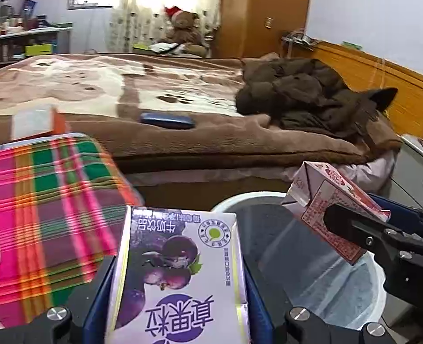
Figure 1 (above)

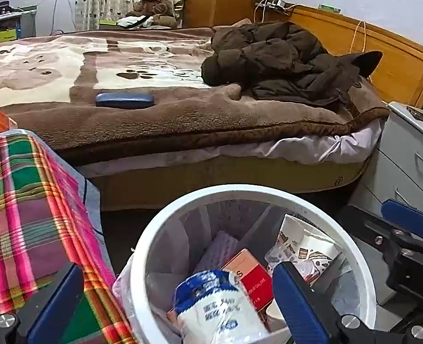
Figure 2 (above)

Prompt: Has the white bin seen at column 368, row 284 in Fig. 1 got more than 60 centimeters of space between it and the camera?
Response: no

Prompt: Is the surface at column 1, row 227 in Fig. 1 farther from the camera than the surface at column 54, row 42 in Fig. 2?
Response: no

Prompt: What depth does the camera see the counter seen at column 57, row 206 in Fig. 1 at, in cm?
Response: 27.9

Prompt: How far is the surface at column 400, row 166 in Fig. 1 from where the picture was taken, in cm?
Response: 77.2

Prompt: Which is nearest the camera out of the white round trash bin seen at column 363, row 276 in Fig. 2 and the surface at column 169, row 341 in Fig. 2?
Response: surface at column 169, row 341 in Fig. 2

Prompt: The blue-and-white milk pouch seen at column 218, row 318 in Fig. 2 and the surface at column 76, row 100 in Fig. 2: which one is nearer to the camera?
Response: blue-and-white milk pouch seen at column 218, row 318 in Fig. 2

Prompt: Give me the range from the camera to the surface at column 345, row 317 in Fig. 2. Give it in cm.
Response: 7.3

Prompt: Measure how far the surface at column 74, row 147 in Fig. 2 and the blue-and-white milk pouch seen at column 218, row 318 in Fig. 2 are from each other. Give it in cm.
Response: 45.0

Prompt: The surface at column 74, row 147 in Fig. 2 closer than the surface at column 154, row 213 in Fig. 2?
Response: yes

